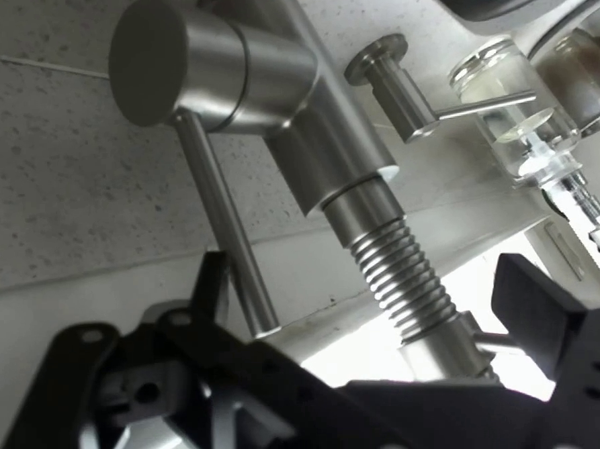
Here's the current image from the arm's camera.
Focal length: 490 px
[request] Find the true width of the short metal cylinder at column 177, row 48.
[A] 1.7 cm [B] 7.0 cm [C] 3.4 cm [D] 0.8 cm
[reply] [C] 3.4 cm
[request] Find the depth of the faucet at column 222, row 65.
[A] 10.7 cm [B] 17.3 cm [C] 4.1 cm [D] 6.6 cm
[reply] [B] 17.3 cm
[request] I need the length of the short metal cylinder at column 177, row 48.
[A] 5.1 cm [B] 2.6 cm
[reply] [A] 5.1 cm
